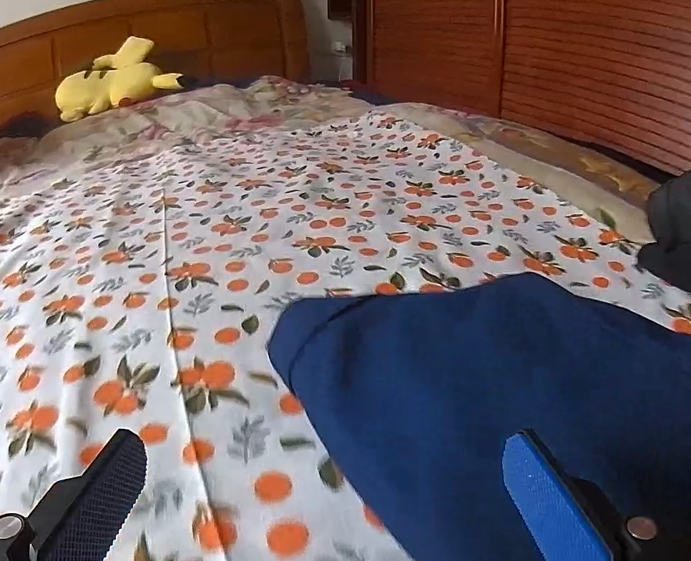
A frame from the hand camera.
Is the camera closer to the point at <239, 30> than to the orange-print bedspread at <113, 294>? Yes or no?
No.
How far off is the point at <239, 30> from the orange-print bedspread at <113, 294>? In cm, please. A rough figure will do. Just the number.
162
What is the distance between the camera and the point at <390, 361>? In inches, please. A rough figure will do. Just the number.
9
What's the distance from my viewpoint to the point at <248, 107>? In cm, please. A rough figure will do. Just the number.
133
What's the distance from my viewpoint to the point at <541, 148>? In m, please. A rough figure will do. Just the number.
0.71
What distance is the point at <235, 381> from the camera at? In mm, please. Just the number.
294
